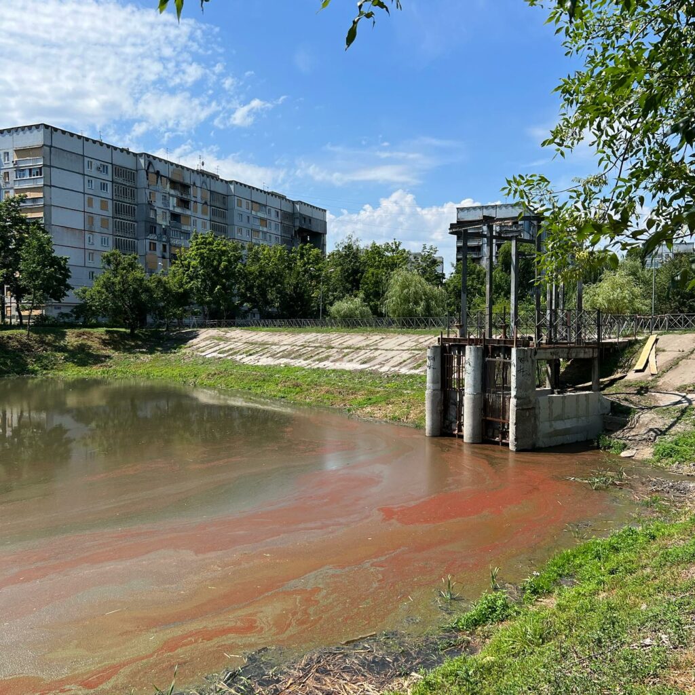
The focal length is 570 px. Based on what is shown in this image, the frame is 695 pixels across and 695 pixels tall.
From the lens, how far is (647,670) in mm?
5594

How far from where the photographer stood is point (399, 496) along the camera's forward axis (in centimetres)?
1600

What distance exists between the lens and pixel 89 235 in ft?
232

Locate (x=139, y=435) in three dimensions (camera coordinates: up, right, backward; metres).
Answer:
(-3.82, -9.05, -25.00)

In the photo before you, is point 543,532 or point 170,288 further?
point 170,288

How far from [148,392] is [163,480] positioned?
23360mm

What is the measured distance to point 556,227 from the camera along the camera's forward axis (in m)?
6.77

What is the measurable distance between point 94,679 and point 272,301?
6567 cm

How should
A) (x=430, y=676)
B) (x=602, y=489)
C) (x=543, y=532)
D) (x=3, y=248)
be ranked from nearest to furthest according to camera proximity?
(x=430, y=676) < (x=543, y=532) < (x=602, y=489) < (x=3, y=248)

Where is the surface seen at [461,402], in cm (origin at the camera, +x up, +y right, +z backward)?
(-226, 471, -2381)

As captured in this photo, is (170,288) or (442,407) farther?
(170,288)

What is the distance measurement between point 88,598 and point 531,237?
91.7ft

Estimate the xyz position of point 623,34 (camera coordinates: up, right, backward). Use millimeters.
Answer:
(4275, 3765, -7844)

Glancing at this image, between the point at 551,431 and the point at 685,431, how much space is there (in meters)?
4.39

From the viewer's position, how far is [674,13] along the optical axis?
6152 millimetres

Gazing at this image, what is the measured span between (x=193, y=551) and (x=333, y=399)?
2124 cm

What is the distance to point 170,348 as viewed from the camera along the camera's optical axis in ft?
187

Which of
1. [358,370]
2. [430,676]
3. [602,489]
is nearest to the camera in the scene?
[430,676]

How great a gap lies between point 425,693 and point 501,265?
231 feet

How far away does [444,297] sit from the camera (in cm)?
5812

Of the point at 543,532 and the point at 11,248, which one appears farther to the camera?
the point at 11,248

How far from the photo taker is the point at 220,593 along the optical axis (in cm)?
1013

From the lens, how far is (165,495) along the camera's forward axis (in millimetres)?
16141
